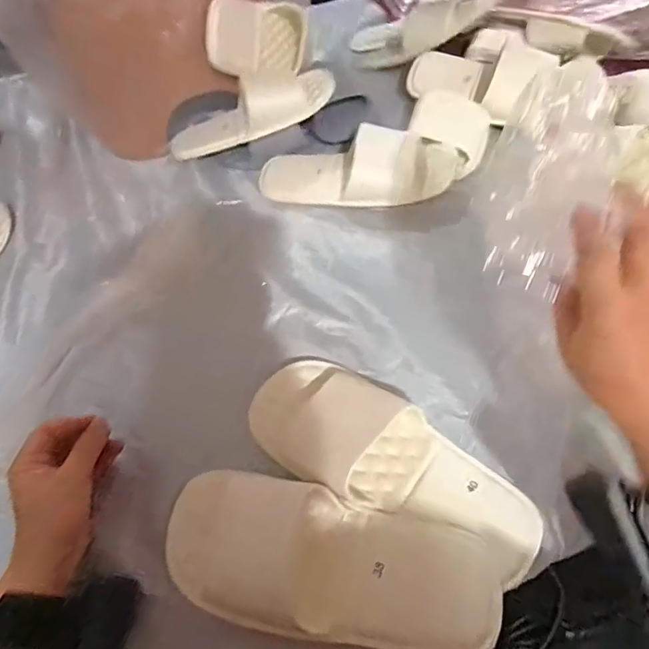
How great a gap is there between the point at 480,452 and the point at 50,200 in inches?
23.84

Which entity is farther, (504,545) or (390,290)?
(390,290)

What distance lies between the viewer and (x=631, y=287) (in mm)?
283

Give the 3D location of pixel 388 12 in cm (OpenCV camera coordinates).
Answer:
(11.8, -57.0, 87.4)

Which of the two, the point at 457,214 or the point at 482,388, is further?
the point at 457,214

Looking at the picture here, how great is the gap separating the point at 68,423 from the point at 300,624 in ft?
0.78

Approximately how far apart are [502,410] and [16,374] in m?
0.49

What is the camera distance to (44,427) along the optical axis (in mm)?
376

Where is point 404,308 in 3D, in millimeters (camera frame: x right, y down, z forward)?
(88, -18, 524)

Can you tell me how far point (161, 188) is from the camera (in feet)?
2.05

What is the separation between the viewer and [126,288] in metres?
0.54

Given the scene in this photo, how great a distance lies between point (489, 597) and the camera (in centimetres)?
34.3

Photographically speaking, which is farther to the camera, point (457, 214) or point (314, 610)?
point (457, 214)

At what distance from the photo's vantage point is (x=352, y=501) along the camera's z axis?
1.269 feet

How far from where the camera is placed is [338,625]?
0.35m

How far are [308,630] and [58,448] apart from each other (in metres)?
0.23

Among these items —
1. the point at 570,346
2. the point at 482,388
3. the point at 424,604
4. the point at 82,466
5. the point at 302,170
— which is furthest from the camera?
the point at 302,170

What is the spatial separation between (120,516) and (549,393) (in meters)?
0.39

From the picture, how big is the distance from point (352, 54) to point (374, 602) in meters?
0.81

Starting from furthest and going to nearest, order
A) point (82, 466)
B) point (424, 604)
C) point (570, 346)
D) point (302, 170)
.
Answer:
point (302, 170)
point (82, 466)
point (424, 604)
point (570, 346)

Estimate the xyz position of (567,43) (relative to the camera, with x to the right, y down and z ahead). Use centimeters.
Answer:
(33.2, -38.4, 65.4)

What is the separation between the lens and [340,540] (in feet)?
1.23

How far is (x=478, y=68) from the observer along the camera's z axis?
2.242 ft
